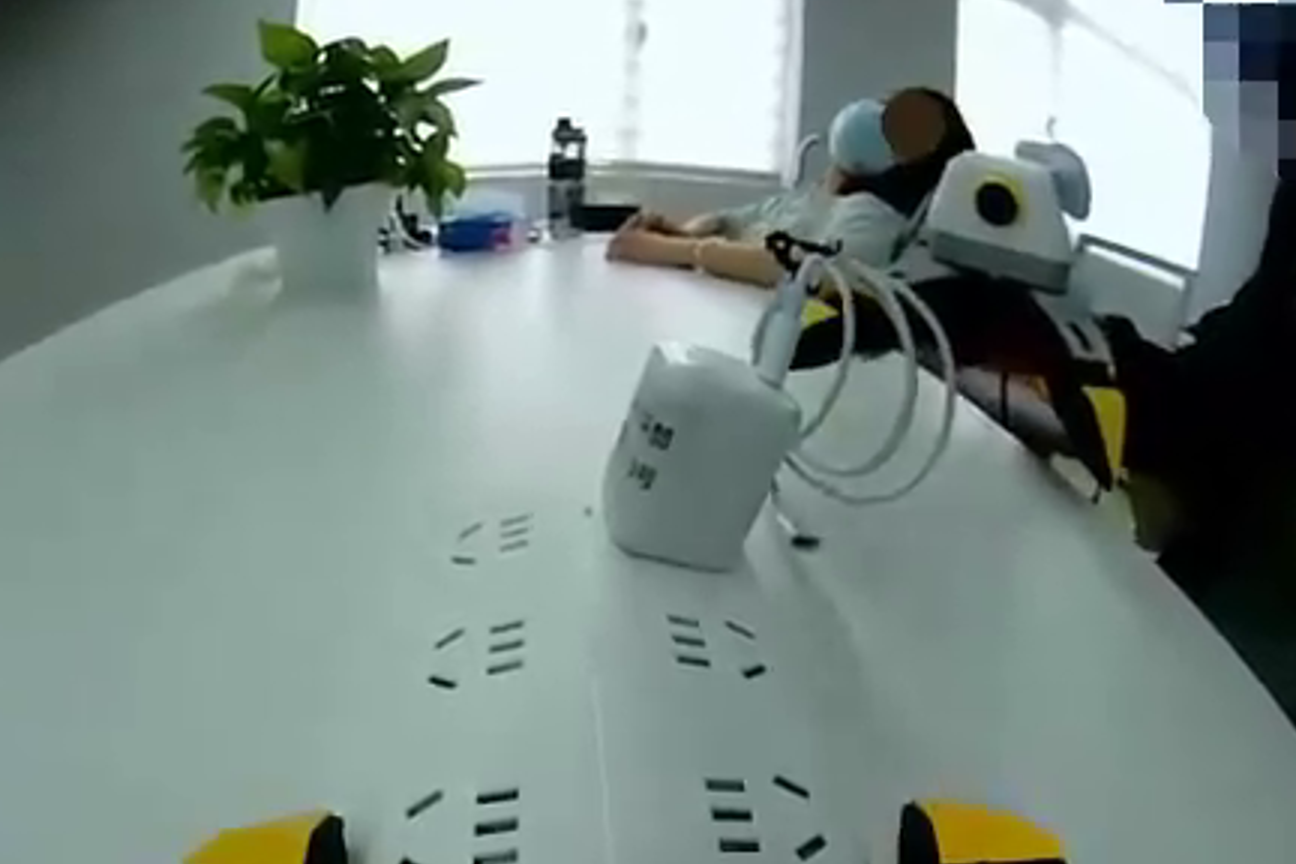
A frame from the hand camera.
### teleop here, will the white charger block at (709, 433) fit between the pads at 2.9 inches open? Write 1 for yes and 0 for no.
1

